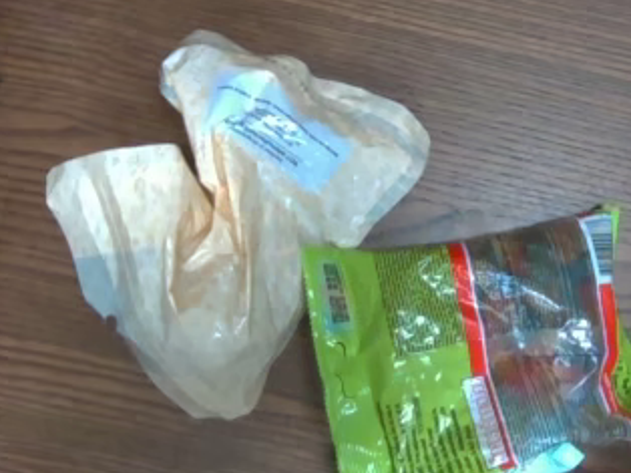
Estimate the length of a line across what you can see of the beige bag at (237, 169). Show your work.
Physical size ~ 15.9 cm
Opposite edges: (120, 333), (308, 72)
Size in the image = sqrt((308 - 120)**2 + (333 - 72)**2) = 322 px
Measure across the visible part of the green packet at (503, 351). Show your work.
Physical size ~ 15.9 cm
Opposite edges: (324, 389), (621, 327)
Size in the image = sqrt((621 - 324)**2 + (389 - 327)**2) = 303 px
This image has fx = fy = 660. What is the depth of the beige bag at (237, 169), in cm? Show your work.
Depth = focal length * physical size / size in the image = 660 * 15.9 / 322 = 32.6 cm
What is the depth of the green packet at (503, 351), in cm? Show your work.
Depth = focal length * physical size / size in the image = 660 * 15.9 / 303 = 34.6 cm
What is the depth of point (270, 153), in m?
0.309
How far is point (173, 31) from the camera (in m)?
0.357
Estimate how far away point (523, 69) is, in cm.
36.4
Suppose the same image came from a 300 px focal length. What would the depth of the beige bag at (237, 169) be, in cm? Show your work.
Depth = focal length * physical size / size in the image = 300 * 15.9 / 322 = 14.8 cm
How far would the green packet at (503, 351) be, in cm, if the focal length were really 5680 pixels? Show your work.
Depth = focal length * physical size / size in the image = 5680 * 15.9 / 303 = 298.1 cm
